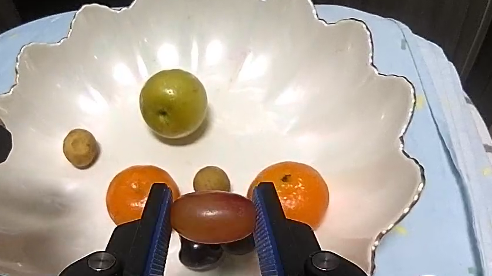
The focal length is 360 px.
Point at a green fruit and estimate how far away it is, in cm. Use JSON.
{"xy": [172, 100], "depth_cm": 23.7}
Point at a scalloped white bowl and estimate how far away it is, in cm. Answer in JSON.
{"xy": [295, 87], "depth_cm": 26.7}
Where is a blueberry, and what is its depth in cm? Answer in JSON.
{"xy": [198, 256], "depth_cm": 18.0}
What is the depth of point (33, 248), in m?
0.186
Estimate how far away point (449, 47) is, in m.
0.557
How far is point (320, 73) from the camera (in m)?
0.253
